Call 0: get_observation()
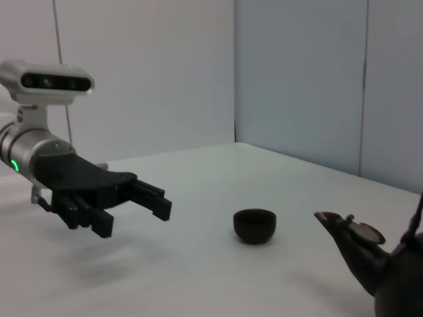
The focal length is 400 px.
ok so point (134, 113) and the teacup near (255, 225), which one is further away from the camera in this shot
point (134, 113)
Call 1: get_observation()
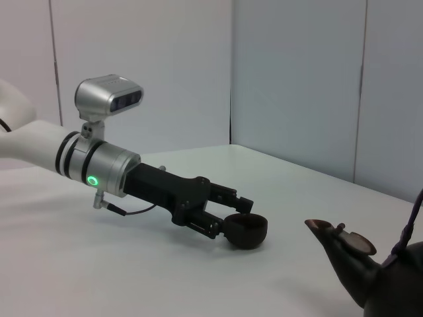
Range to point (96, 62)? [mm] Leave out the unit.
819
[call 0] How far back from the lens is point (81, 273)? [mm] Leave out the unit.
407
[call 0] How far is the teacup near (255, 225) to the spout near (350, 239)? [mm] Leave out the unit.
159
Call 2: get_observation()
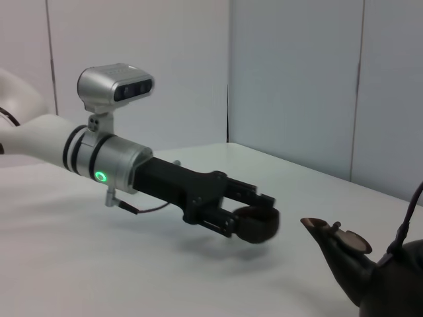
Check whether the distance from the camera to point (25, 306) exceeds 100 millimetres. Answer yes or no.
Yes.
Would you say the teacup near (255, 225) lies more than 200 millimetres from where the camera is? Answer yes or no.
Yes.
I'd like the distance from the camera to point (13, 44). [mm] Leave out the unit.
740
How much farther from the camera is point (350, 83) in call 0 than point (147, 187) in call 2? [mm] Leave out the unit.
283
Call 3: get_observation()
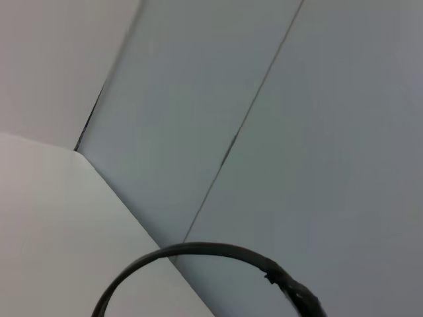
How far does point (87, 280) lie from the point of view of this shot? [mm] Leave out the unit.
432
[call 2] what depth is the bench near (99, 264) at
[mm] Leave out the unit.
413
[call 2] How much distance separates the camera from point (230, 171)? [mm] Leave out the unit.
767
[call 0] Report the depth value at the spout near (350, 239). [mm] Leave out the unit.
296
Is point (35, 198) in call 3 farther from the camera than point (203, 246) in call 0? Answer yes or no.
Yes.
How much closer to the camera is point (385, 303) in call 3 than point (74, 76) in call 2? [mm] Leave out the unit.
437
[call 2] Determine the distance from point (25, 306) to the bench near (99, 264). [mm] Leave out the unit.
83
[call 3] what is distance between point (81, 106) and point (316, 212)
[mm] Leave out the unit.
551
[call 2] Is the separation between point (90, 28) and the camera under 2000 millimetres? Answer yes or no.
Yes.
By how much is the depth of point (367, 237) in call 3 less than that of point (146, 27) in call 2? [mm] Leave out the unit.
459
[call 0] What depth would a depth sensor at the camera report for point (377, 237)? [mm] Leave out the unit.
293
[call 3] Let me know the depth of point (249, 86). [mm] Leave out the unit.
548
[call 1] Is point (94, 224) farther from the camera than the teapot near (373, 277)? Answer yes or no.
Yes.
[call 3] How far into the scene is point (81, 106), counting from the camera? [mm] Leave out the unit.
803
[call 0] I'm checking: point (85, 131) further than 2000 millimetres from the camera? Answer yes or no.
No.
